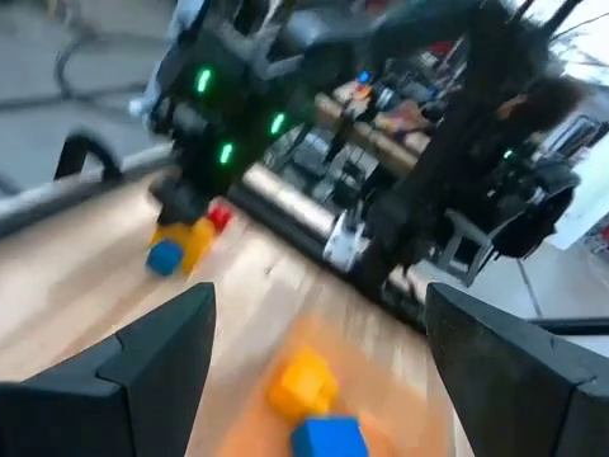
1. Report the point-to-point distance between the surface at (491, 222) and the surface at (34, 66). Use a full sentence.
The 3D distance between the surface at (491, 222) and the surface at (34, 66) comes to 3.0 meters.
2. Depth ordering question: the surface at (46, 37) in front of the surface at (230, 364) relative to the camera? Write 1 for yes and 0 for no.
0
3. Tell me how far into the scene the surface at (34, 66) sits, measured from the camera. Use a full sentence.
The camera is separated from the surface at (34, 66) by 2.5 meters.
4. Work out how far the surface at (491, 222) is from the camera's viewpoint. Use a full sentence.
The surface at (491, 222) lies at roughly 0.6 meters from the camera.
